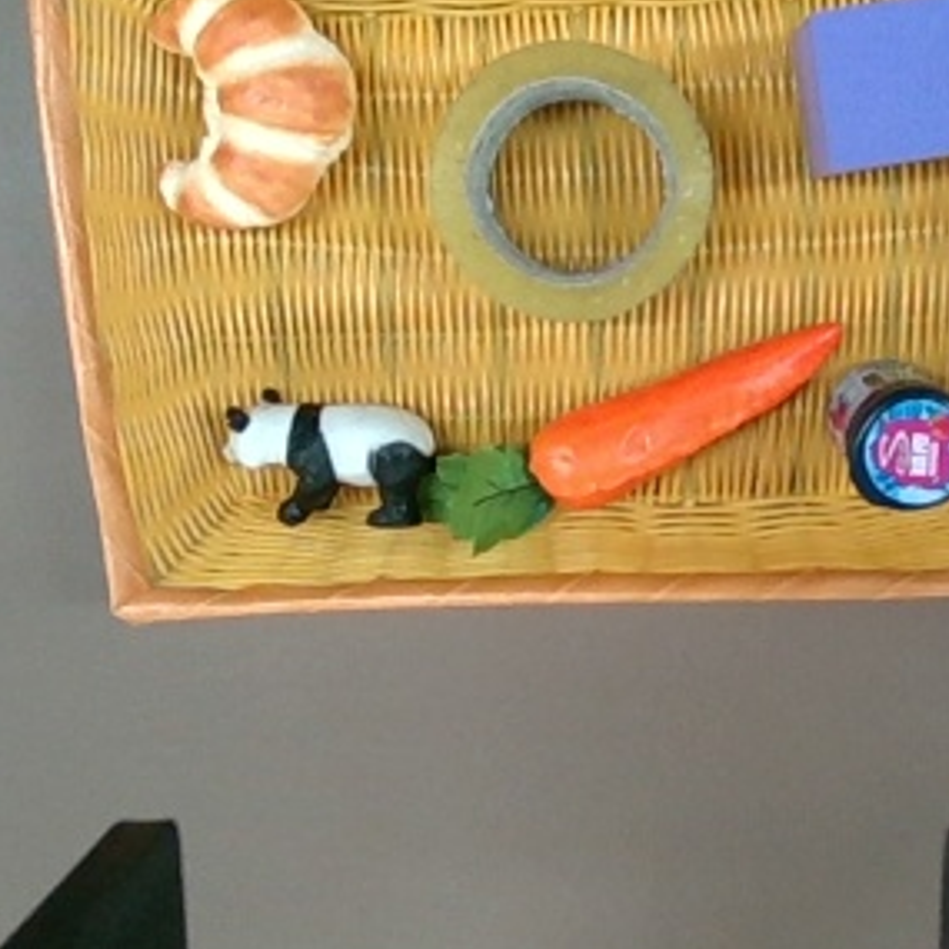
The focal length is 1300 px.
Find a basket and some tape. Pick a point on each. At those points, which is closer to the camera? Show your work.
Basket: at (947, 261), depth ≈ 55.6 cm
Tape: at (554, 71), depth ≈ 50.4 cm
Depths: 50.4 < 55.6
Answer: tape
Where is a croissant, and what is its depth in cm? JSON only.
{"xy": [281, 94], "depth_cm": 50.7}
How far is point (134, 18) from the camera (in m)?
0.528
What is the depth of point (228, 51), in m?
0.508
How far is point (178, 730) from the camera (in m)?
0.596
